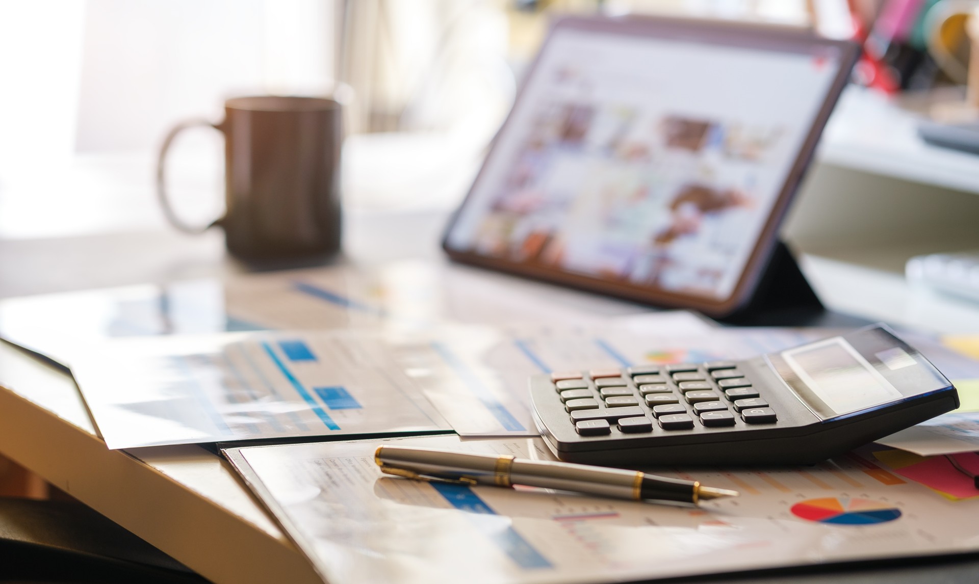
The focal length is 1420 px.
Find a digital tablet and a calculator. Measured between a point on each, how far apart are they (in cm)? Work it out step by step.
Digital tablet: at (651, 158), depth: about 78.1 cm
Calculator: at (742, 404), depth: about 55.9 cm
Offset across the image: about 11.8 cm
Depth offset = 78.1 - 55.9 = 22.2 cm
Straight-line distance = sqrt(offset across the image^2 + depth offset^2) = sqrt(11.8^2 + 22.2^2) = 25.1 cm
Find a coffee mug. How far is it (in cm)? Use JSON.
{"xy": [274, 178], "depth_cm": 78.8}
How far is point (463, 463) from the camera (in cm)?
52.8
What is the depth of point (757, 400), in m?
0.561
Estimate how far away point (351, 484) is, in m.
0.525
